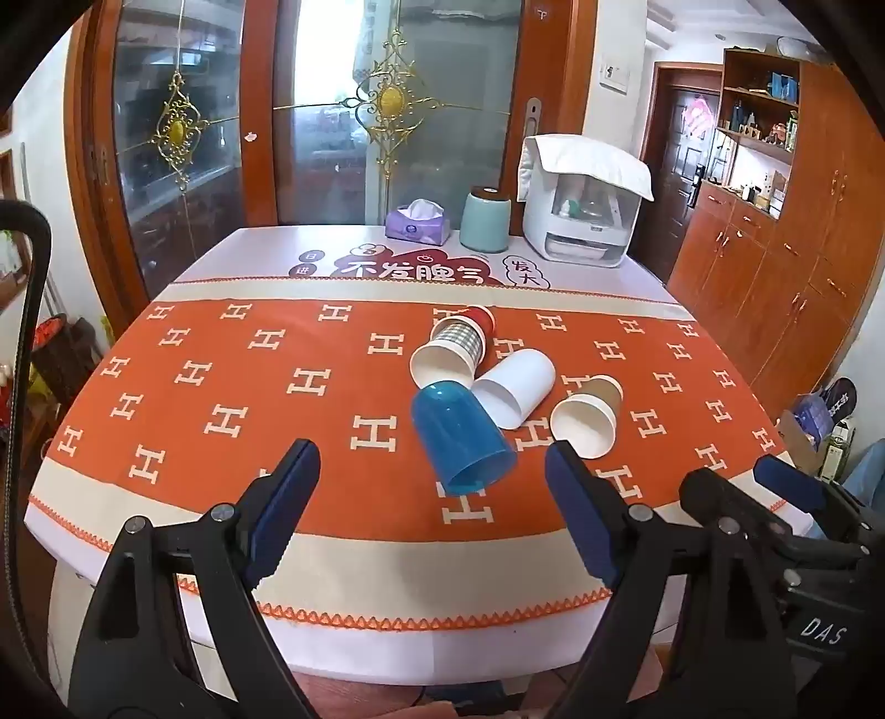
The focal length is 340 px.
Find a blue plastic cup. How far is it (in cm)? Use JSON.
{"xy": [468, 453], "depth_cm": 26.4}
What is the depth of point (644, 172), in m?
0.600
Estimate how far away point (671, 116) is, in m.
2.119
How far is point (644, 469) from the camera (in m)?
0.317
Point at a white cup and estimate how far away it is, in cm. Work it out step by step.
Pixel: (520, 380)
Edge pixels: (500, 362), (534, 407)
Span in the image = √((534 - 500)² + (407 - 362)²) = 56 px
True span ≈ 6.1 cm
Distance from the camera = focal length · true span / span in the image = 340 · 6.1 / 56 = 37.0 cm
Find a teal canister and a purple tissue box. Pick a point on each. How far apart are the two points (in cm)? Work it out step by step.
Teal canister: pixel (484, 223), depth ≈ 69.3 cm
Purple tissue box: pixel (435, 230), depth ≈ 72.0 cm
Gap across the image ≈ 10.6 cm
Depth gap = 72.0 - 69.3 = 2.7 cm
Straight-line distance = √(gap across the image² + depth gap²) = √(10.6² + 2.7²) = 10.9 cm
